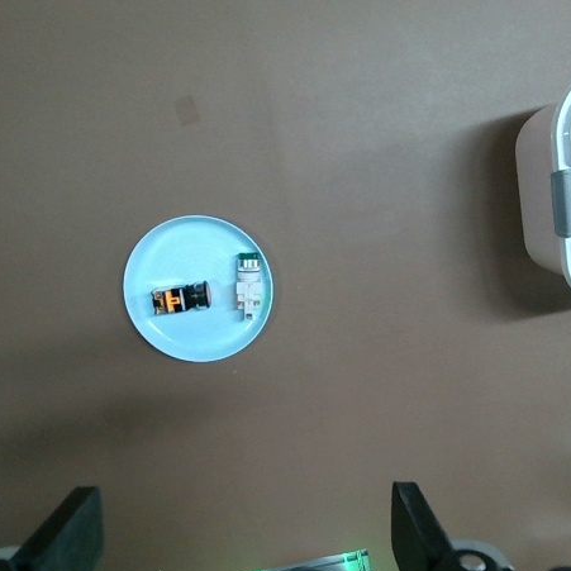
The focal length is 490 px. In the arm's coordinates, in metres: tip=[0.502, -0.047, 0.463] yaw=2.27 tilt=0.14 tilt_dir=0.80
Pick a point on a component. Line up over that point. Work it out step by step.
Component: at (247, 288)
Going straight down, the gripper lands at: (267, 275)
Offset right in the image: about -0.024 m
Offset up in the image: about -0.011 m
Image right, in the arm's axes = (cos(yaw), sin(yaw)) = (cos(2.27), sin(2.27)) = (-0.644, 0.765)
Image up, in the arm's axes = (-sin(yaw), cos(yaw)) = (-0.765, -0.644)
Move = offset right * image right + offset up * image up = -0.024 * (-0.644, 0.765) + (-0.011) * (-0.765, -0.644) = (0.024, -0.011) m
Target = tip + move = (0.502, -0.047) + (0.024, -0.011) = (0.526, -0.058) m
Distance to move = sqrt(0.024^2 + (-0.011)^2) = 0.026 m
Lined up to begin with (within 0.02 m)? 0.026 >= 0.02, so no
